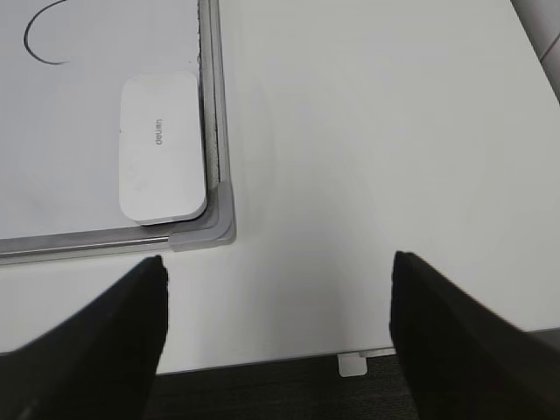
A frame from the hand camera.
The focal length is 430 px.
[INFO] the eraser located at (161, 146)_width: 62 mm.
